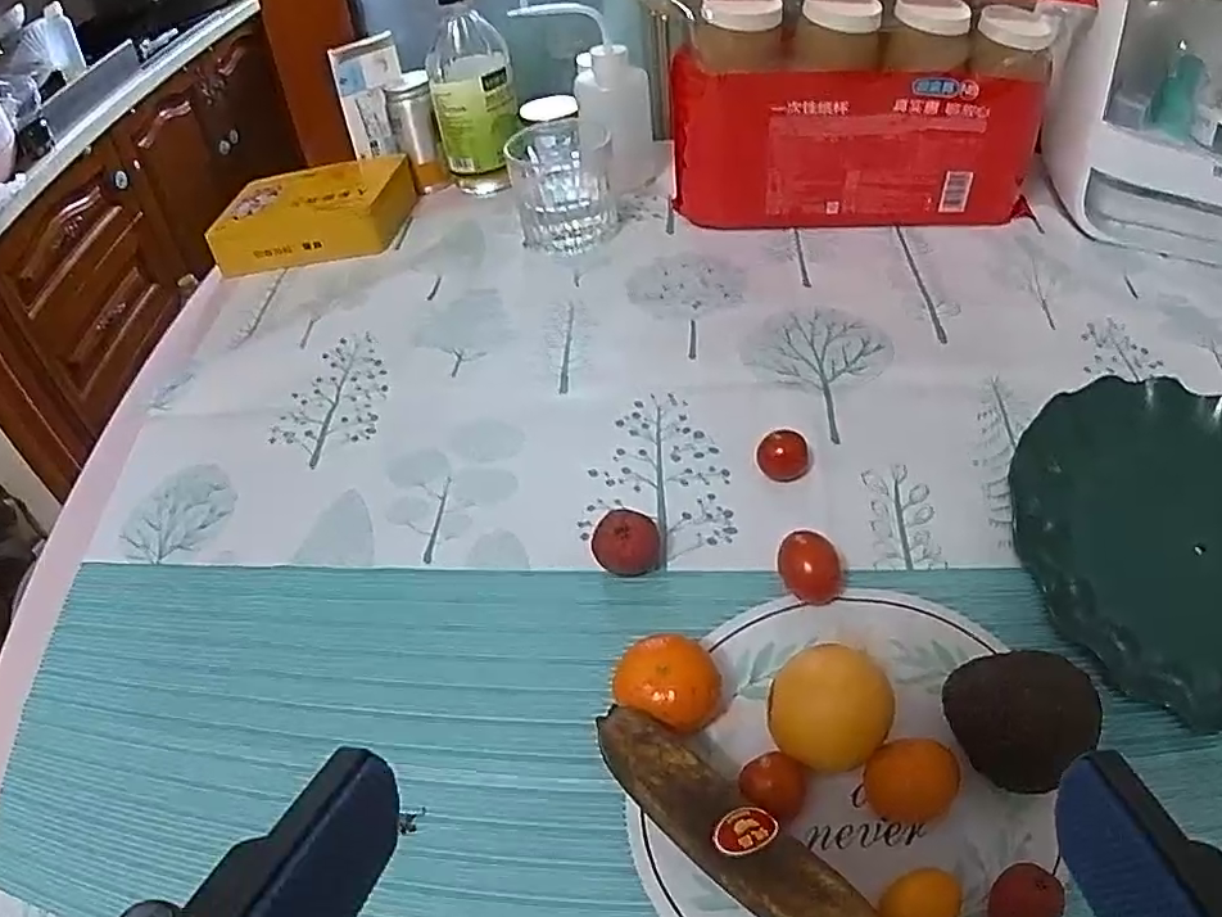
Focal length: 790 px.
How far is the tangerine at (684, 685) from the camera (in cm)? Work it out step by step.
Actual span: about 4.8 cm
Edges: (622, 657), (723, 704)
Span in pixels = sqrt((723 - 622)^2 + (704 - 657)^2) = 111 px
Distance = focal length * actual span / span in pixels = 790 * 4.8 / 111 = 34.2 cm
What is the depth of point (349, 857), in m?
0.093
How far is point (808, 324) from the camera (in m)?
0.516
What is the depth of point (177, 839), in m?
0.305
